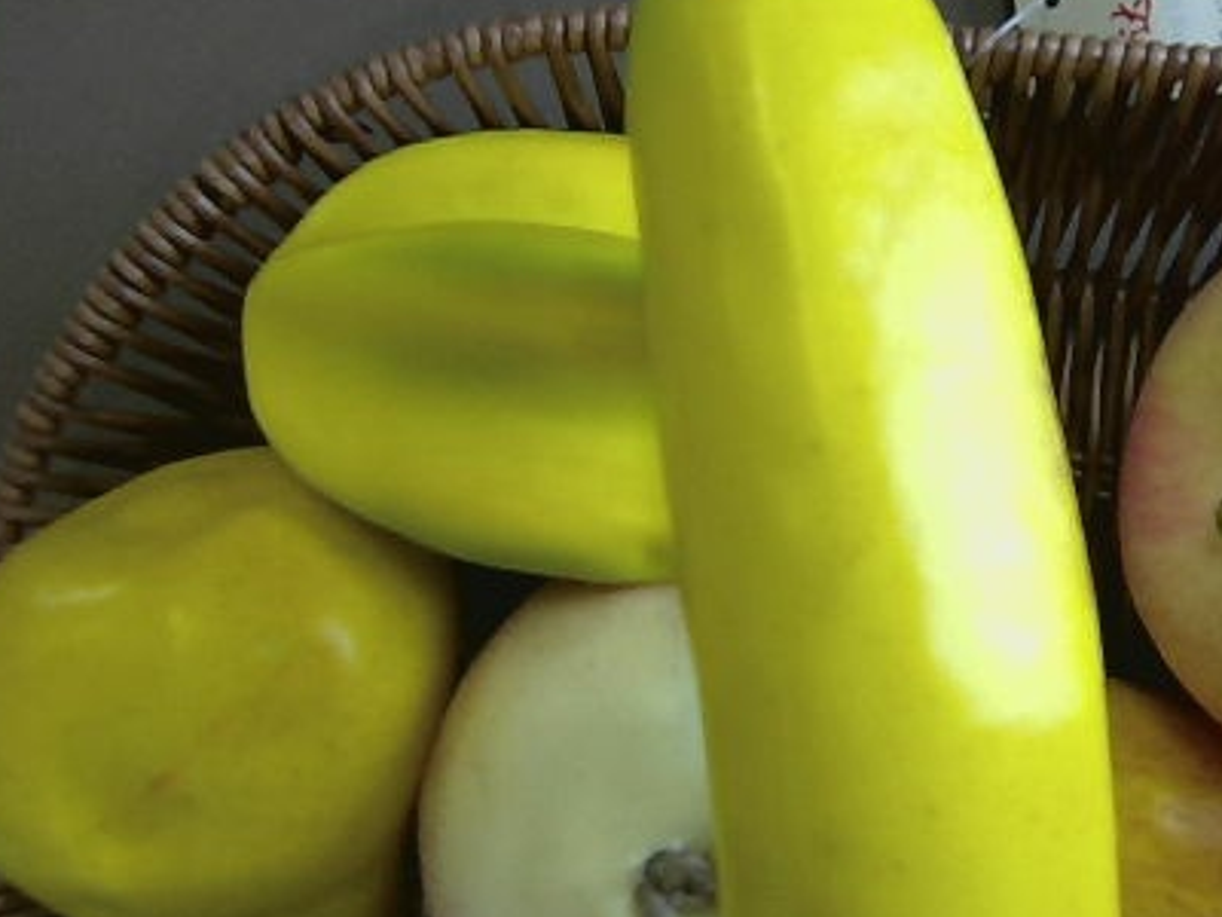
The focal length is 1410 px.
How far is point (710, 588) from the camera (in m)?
0.11
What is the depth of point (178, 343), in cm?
24.2
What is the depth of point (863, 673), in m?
0.10
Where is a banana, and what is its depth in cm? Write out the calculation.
Location: (887, 588)
Endpoints: (669, 489), (1060, 435)
Apparent span = √((1060 − 669)² + (489 − 435)²) = 395 px
Actual span ≈ 3.2 cm
Depth = focal length × actual span ÷ apparent span = 1410 × 3.2 ÷ 395 = 11.4 cm
